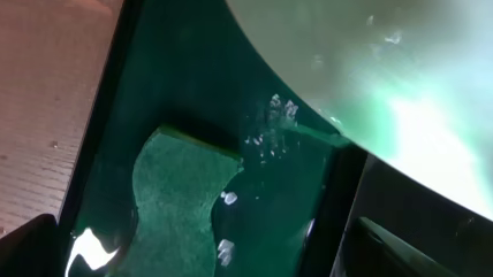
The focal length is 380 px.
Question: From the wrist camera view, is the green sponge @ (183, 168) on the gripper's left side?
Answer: yes

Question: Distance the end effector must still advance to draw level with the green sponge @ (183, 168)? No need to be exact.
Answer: 14 centimeters

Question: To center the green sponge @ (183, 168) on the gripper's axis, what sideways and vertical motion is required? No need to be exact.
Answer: left 1 centimeter, down 8 centimeters

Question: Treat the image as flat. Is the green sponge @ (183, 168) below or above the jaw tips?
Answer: above

